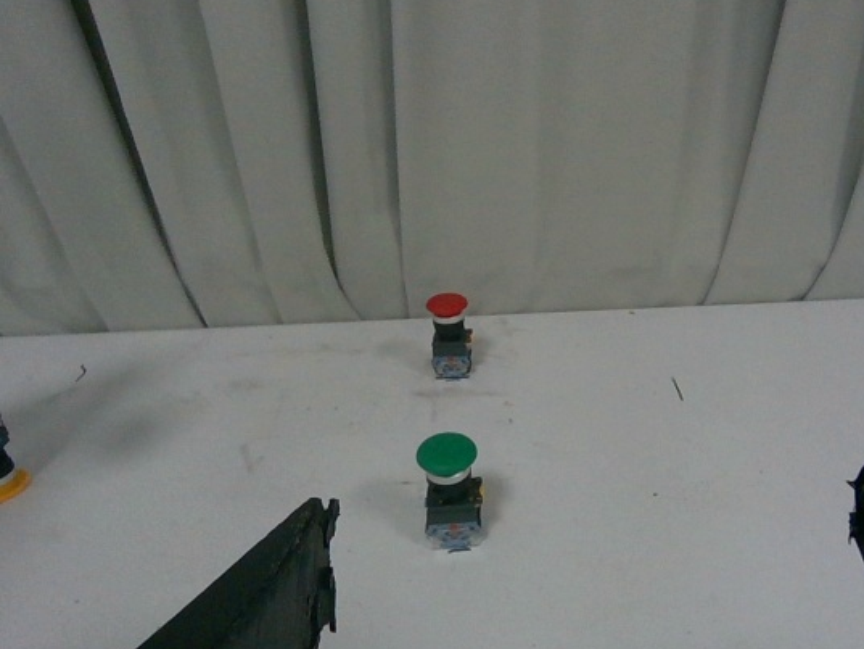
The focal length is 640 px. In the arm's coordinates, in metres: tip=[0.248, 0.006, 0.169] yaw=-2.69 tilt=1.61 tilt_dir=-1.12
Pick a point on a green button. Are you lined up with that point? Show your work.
Green button: pixel (449, 485)
Going straight down, the gripper lands: below the image
Error right in the image ~ -0.057 m
Error up in the image ~ 0.245 m
Image right, in the arm's axes = (cos(yaw), sin(yaw)) = (cos(-2.69), sin(-2.69)) = (-0.900, -0.436)
Image up, in the arm's axes = (-sin(yaw), cos(yaw)) = (0.436, -0.900)
Move = error right * image right + error up * image up = -0.057 * (-0.900, -0.436) + 0.245 * (0.436, -0.900) = (0.158, -0.196) m
New position = tip + move = (0.248, 0.006) + (0.158, -0.196) = (0.406, -0.190) m
Length of the move = sqrt(0.158**2 + (-0.196)**2) = 0.252 m
Lined up (within 0.02 m)? 0.252 >= 0.02, so no
